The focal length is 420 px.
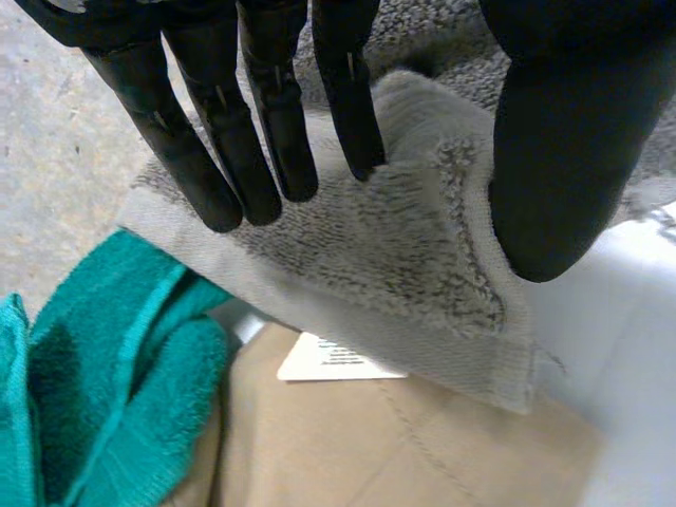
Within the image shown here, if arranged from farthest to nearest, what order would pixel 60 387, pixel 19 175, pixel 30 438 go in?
pixel 19 175 > pixel 60 387 > pixel 30 438

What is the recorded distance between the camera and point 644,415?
6.78 inches

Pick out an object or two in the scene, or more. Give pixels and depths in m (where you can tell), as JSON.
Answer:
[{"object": "green cloth", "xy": [96, 350], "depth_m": 0.190}, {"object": "tan cloth", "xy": [401, 455]}, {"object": "white label", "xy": [333, 360]}]

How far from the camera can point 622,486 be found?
16.5 cm

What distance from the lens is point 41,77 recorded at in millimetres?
450

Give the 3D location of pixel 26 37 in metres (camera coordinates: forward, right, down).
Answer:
(0.436, -0.330, -0.233)

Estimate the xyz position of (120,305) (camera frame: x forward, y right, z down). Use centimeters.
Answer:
(20.3, -10.7, 2.4)

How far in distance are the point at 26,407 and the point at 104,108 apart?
439 millimetres

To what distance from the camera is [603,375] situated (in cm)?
18.3

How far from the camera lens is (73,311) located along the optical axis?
0.201 metres

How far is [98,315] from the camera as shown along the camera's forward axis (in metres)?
0.200

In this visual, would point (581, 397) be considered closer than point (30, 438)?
No

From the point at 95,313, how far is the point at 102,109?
15.24 inches

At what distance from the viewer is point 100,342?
0.631 ft

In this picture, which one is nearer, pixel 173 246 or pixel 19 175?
pixel 173 246

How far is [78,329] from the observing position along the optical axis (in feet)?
0.642

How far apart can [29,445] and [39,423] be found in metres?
0.017

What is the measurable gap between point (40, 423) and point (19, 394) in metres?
0.021
